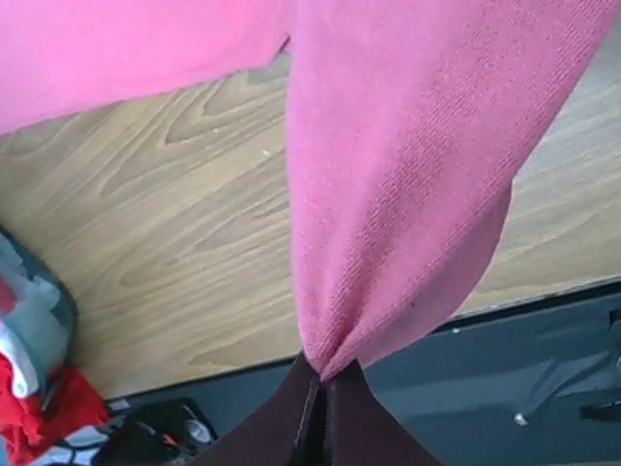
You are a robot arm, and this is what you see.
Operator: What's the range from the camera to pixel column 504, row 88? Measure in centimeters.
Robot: 15
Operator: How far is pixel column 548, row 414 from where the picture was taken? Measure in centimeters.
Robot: 40
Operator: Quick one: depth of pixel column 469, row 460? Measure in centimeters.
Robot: 46
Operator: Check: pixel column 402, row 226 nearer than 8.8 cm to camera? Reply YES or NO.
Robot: NO
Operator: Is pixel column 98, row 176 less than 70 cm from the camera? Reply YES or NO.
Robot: YES
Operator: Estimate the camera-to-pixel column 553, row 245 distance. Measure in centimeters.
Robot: 33
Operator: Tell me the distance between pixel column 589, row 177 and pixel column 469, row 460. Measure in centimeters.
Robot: 25
